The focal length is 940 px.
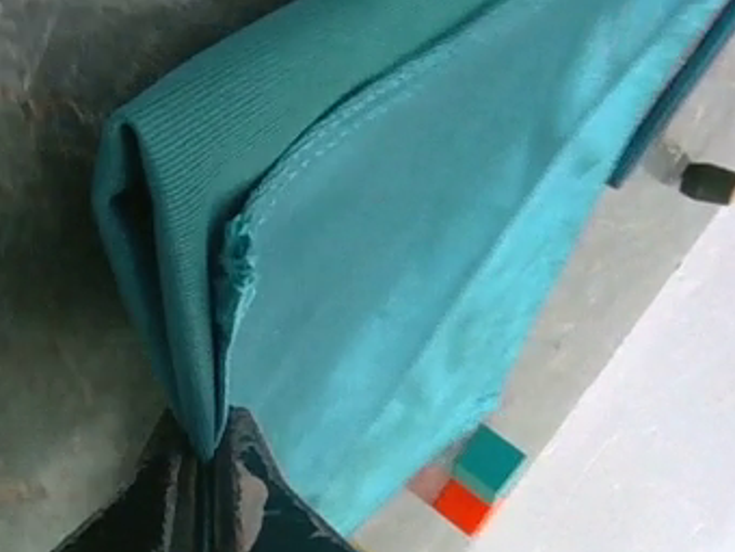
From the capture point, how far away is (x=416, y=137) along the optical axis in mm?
165

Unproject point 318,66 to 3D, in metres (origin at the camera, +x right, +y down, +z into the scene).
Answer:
(-0.007, -0.028, 0.129)

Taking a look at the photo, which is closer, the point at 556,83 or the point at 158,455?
the point at 158,455

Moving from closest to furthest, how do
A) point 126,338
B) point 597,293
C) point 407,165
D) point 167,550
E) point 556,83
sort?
1. point 167,550
2. point 126,338
3. point 407,165
4. point 556,83
5. point 597,293

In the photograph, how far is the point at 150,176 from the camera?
10.9 centimetres

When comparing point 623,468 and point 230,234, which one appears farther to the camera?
point 623,468

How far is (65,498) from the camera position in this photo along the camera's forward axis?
156mm

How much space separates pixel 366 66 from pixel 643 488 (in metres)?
0.736

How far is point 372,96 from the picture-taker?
5.57 inches

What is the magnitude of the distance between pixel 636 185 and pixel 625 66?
20.3 cm

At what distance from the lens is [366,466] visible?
27.8 cm

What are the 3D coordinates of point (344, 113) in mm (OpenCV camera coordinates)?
(-4, -23, 137)

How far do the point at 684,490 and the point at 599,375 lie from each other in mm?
112

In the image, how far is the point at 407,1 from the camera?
14.1cm

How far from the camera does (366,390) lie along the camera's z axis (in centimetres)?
22.9

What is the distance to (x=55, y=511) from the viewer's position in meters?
0.155

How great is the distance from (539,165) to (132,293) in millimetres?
138

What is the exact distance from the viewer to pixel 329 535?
9.3 cm

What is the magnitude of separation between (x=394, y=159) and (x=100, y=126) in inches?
2.50

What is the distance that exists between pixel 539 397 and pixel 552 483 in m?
0.281

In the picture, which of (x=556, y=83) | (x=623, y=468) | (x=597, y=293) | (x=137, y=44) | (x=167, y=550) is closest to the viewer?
(x=167, y=550)

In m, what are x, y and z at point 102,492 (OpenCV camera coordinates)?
(-0.049, 0.040, 0.167)

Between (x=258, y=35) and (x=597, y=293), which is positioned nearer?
(x=258, y=35)
